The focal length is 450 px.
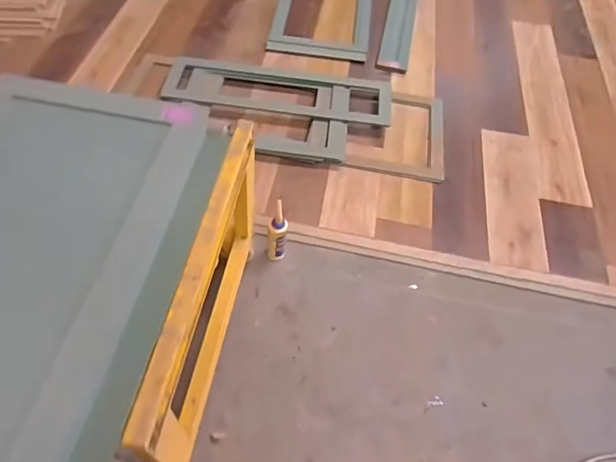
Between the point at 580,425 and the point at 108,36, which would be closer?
the point at 580,425

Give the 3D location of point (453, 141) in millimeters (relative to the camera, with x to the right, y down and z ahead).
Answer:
(597, -372, 1922)

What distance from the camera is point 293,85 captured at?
6.674ft

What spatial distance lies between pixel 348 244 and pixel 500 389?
64.4 centimetres

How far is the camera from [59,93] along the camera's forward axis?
1.030m

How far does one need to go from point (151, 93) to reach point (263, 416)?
1.366 meters

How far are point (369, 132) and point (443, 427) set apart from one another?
3.752ft

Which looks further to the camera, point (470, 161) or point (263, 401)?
point (470, 161)

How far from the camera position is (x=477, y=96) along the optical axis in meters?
2.118

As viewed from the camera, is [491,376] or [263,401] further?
[491,376]

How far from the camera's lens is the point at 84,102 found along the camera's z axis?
1035 millimetres

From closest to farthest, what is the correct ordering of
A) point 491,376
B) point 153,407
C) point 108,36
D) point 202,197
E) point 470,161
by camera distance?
1. point 153,407
2. point 202,197
3. point 491,376
4. point 470,161
5. point 108,36

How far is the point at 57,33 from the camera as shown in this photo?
7.287ft

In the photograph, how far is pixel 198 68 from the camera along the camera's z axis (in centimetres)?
204.4

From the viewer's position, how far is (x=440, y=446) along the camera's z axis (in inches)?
50.58

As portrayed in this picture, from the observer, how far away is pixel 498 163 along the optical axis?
187.5 cm

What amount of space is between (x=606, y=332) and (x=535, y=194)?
558mm

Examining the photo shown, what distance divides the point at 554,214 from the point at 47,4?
261.4cm

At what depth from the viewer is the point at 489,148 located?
6.261 feet

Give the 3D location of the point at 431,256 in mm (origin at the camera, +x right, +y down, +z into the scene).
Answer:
(424, 87, 1601)

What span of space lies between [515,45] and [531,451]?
1.909 m

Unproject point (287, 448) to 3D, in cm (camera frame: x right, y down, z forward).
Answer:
(-5.8, 59.3, 123.6)

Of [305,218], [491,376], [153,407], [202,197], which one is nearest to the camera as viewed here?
[153,407]
